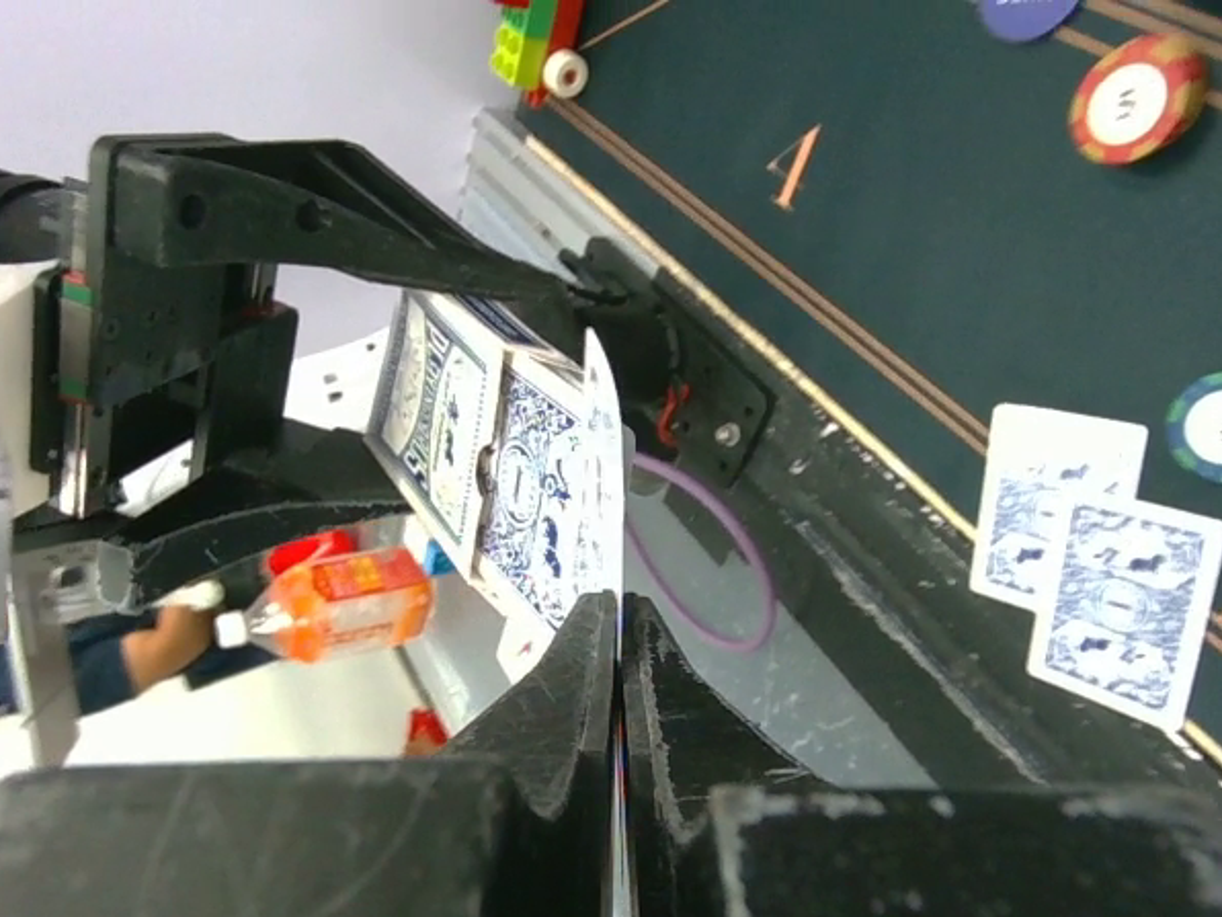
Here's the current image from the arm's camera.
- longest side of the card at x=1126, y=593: 8.8 cm
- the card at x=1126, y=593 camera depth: 35.9 cm
